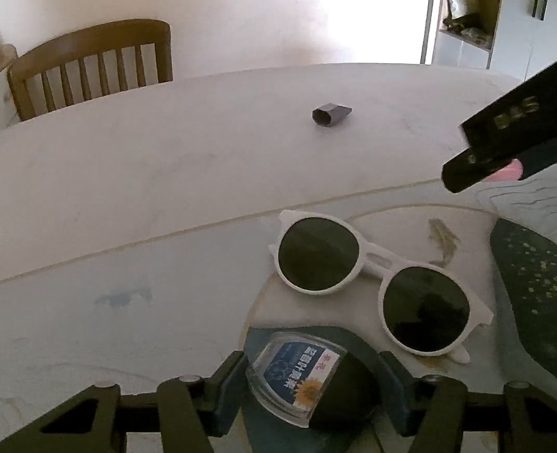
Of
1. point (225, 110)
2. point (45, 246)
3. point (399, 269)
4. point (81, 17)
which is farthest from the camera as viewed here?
point (81, 17)

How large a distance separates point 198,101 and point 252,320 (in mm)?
287

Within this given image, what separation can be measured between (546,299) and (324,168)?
0.180 meters

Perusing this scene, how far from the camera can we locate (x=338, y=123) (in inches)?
13.71

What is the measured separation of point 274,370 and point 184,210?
14.3 cm

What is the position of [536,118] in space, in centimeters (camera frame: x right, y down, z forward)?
(9.4, -4.3, 11.7)

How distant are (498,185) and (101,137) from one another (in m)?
0.361

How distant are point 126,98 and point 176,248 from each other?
0.288 m

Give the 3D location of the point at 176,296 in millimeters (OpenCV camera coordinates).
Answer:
(-54, 36, 198)

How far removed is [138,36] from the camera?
0.853 metres

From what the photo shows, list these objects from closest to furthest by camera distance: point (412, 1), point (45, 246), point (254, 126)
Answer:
point (45, 246), point (254, 126), point (412, 1)

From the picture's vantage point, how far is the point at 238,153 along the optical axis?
30.8 centimetres

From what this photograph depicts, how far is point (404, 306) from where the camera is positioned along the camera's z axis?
17.2 cm

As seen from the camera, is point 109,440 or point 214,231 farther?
point 214,231

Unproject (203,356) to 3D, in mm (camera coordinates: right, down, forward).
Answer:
(-35, 59, 170)

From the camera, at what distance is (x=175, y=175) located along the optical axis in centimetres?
28.6

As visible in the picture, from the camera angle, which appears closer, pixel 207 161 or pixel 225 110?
pixel 207 161

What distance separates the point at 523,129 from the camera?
123 mm

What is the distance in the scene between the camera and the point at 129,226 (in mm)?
243

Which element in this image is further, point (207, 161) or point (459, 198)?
point (207, 161)

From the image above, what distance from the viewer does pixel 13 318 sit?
0.186 meters

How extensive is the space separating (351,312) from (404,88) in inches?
13.30

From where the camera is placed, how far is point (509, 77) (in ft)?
1.706
